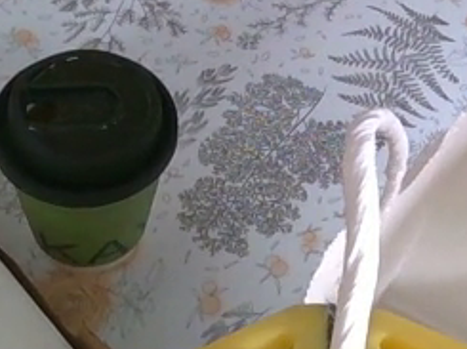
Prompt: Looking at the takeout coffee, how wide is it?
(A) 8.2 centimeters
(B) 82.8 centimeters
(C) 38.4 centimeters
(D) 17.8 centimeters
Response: (A)

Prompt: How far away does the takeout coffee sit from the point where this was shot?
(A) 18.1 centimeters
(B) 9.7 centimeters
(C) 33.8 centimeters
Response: (C)

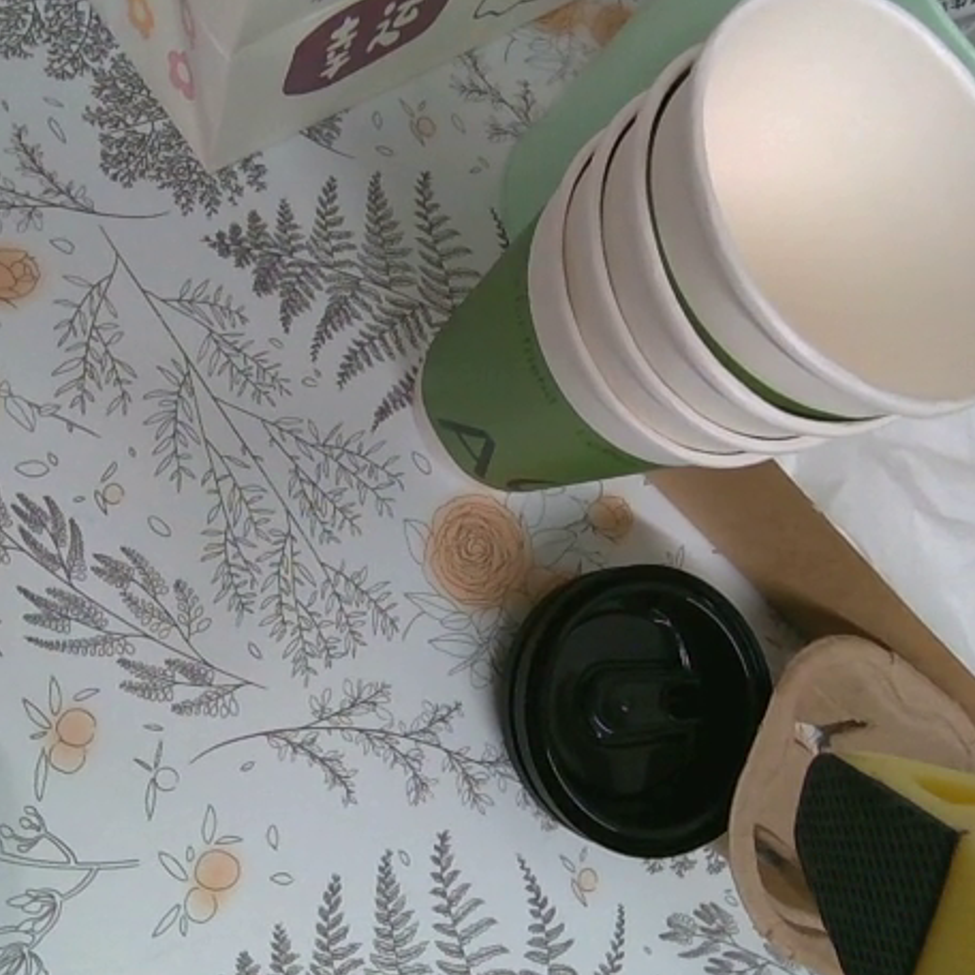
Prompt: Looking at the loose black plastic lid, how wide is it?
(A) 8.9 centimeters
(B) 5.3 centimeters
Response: (A)

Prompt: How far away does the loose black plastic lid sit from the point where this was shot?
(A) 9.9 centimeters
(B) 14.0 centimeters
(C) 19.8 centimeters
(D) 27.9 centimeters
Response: (D)

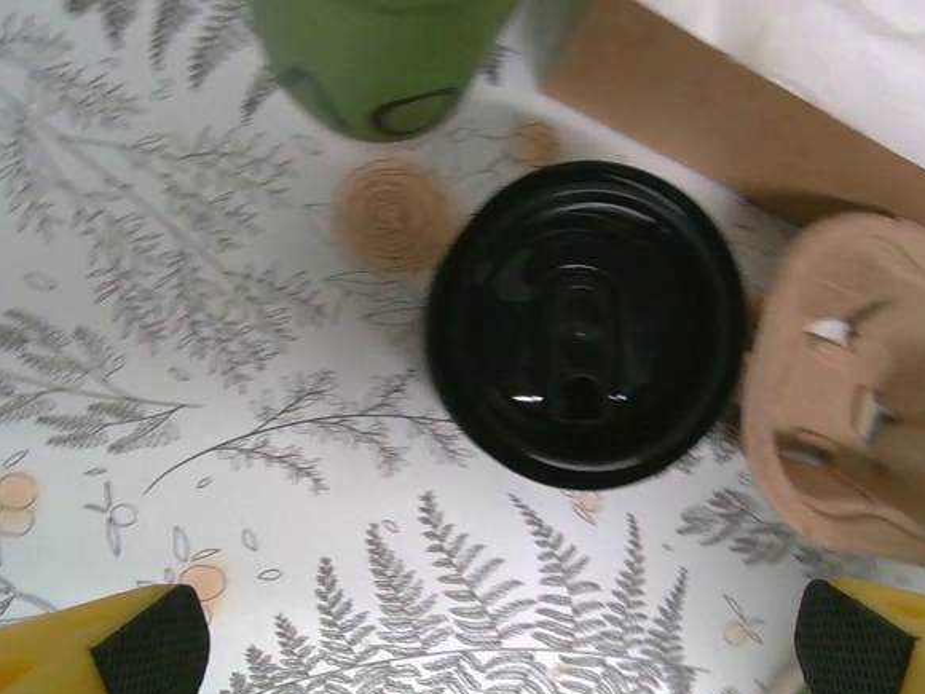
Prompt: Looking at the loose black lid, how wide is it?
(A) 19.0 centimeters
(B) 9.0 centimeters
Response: (B)

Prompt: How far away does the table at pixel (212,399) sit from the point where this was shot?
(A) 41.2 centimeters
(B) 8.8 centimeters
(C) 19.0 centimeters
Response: (C)

